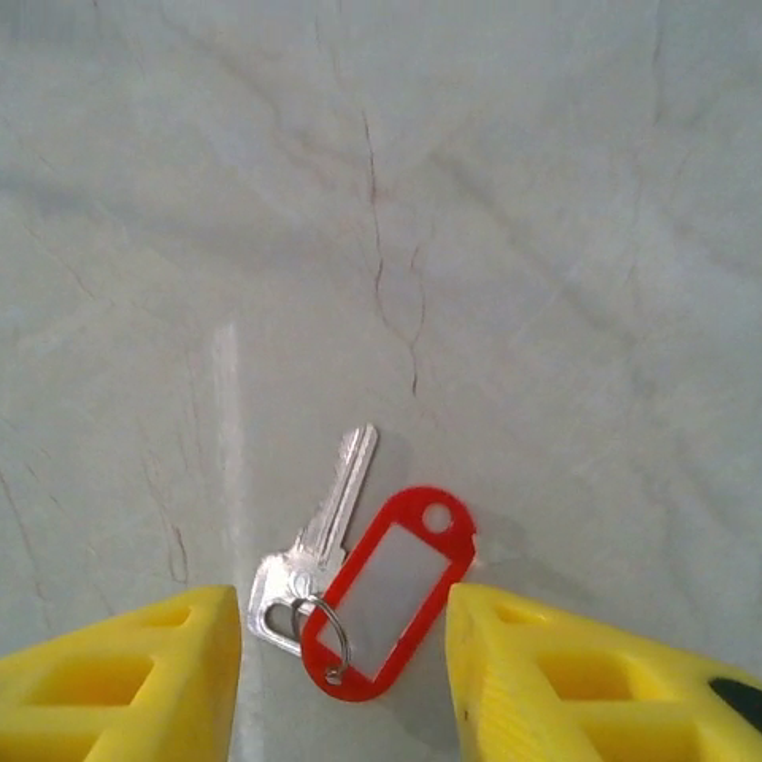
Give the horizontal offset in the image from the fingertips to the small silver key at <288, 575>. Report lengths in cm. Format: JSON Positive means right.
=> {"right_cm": -1.2}
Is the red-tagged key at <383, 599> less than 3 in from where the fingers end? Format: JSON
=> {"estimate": true}
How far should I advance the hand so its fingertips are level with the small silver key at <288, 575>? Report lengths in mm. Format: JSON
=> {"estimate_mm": 39}
